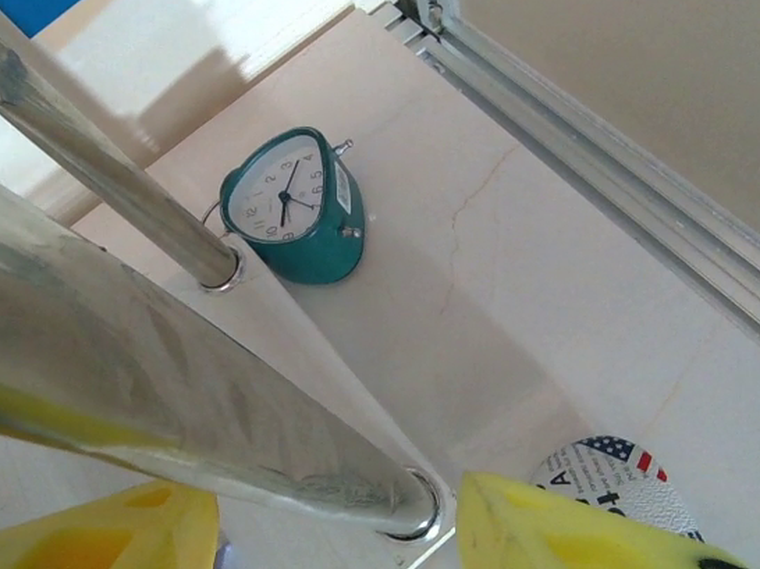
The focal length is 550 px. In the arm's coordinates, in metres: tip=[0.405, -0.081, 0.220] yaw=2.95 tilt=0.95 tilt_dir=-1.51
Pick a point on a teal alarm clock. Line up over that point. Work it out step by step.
Teal alarm clock: at (293, 199)
Spot straight below the gripper: (475, 541)
Offset right in the picture ≈ -0.081 m
Offset up in the picture ≈ 0.185 m
Picture right, in the arm's axes = (cos(yaw), sin(yaw)) = (cos(2.95), sin(2.95)) = (-0.982, 0.190)
Picture up, in the arm's axes = (-sin(yaw), cos(yaw)) = (-0.190, -0.982)
Move = offset right * picture right + offset up * picture up = -0.081 * (-0.982, 0.190) + 0.185 * (-0.190, -0.982) = (0.044, -0.197) m
New position = tip + move = (0.405, -0.081) + (0.044, -0.197) = (0.449, -0.278) m
Distance to move = sqrt(0.044^2 + (-0.197)^2) = 0.202 m
Already lined up (within 0.02 m)? 0.202 >= 0.02, so no
